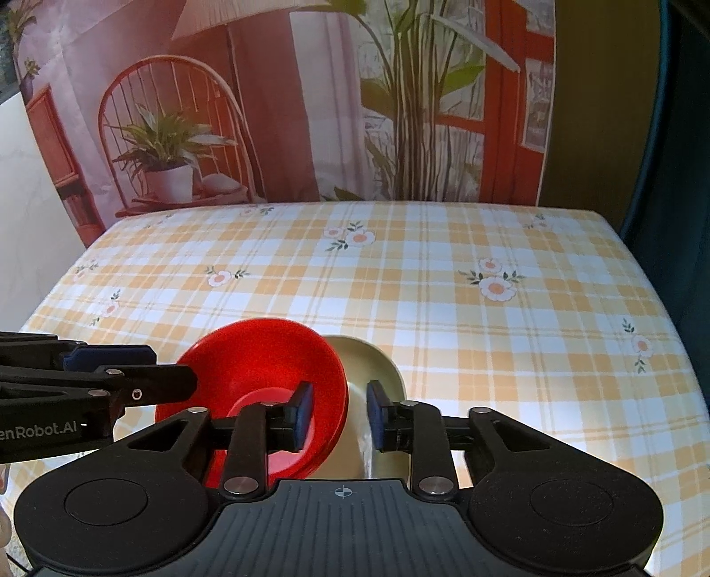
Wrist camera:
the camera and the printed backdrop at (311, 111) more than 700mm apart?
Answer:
no
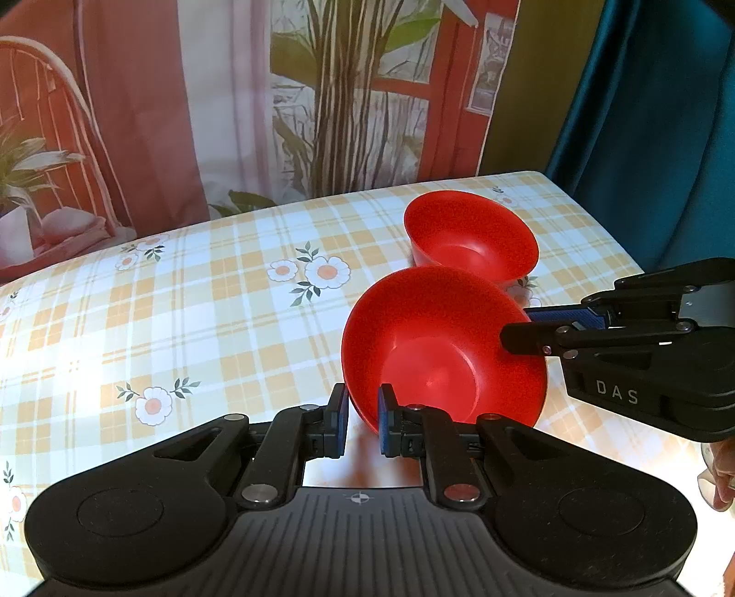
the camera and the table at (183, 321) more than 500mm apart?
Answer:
no
